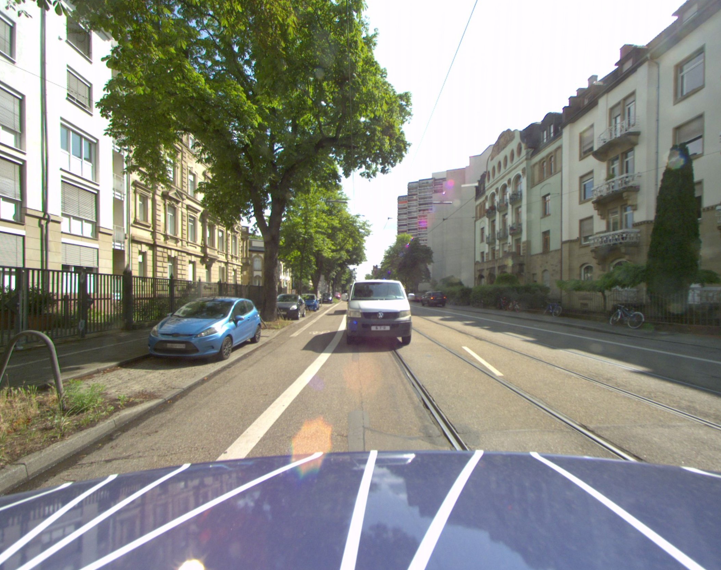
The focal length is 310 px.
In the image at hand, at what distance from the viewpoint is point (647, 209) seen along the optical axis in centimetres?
1839

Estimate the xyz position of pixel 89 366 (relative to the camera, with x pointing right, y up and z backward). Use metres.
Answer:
(-5.73, -1.74, -6.84)

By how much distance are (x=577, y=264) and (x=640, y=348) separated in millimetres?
18684

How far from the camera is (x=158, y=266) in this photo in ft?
73.8

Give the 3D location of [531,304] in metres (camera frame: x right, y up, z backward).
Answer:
(14.67, -1.66, -25.97)

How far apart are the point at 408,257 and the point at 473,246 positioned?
1369 centimetres

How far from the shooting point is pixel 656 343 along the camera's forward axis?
1003 cm

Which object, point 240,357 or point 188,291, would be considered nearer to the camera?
point 240,357

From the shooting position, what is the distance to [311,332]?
522 inches

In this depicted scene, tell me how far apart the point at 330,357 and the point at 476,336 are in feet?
19.8

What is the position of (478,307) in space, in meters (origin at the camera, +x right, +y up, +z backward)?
(11.34, -2.16, -29.24)

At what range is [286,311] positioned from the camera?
17.3 m

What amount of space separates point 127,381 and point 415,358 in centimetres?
604

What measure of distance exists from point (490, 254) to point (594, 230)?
56.1 feet

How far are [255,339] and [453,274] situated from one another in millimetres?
52193

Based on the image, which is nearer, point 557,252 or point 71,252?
point 71,252

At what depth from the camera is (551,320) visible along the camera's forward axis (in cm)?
1661

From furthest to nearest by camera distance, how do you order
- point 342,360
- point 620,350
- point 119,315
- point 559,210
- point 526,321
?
point 559,210, point 526,321, point 119,315, point 620,350, point 342,360

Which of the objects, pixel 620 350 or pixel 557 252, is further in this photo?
pixel 557 252

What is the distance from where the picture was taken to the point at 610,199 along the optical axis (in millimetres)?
20513

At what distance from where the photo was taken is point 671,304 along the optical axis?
39.2ft

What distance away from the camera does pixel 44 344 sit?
27.8 feet

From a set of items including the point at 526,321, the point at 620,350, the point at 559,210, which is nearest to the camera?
the point at 620,350
